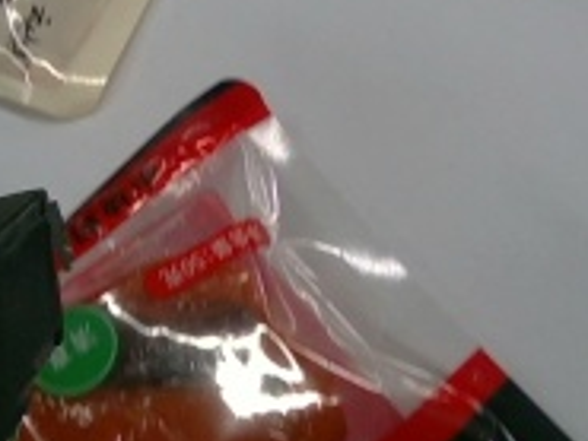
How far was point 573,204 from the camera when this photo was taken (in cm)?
17.8

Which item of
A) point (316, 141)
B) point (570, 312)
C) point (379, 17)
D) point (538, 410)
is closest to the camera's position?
point (538, 410)

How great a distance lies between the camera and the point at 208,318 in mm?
144

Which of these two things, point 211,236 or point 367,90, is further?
point 367,90

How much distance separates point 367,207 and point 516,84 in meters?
0.06

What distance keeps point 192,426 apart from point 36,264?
5.9 centimetres

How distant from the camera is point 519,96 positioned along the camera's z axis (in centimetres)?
19.4

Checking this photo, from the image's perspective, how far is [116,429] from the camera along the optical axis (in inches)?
5.27

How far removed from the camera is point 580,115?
0.19m

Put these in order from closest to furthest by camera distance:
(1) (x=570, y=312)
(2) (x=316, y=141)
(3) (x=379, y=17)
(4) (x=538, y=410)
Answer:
1. (4) (x=538, y=410)
2. (1) (x=570, y=312)
3. (2) (x=316, y=141)
4. (3) (x=379, y=17)

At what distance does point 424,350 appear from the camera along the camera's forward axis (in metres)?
0.16

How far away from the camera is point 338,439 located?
136mm

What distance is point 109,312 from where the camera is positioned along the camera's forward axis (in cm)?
14.3

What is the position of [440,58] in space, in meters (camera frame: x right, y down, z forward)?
(0.043, -0.048, 0.201)

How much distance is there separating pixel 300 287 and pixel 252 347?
22mm

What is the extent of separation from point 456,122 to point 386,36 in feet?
0.12

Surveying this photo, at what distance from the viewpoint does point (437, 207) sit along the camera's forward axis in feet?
0.58

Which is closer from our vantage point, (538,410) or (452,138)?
(538,410)

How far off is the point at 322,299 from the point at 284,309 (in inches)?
0.55

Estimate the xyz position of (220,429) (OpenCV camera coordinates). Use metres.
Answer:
(-0.014, 0.040, 0.133)

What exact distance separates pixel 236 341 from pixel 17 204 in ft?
0.22

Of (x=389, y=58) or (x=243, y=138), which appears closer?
(x=243, y=138)

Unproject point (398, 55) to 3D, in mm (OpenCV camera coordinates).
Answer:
(31, -49, 201)
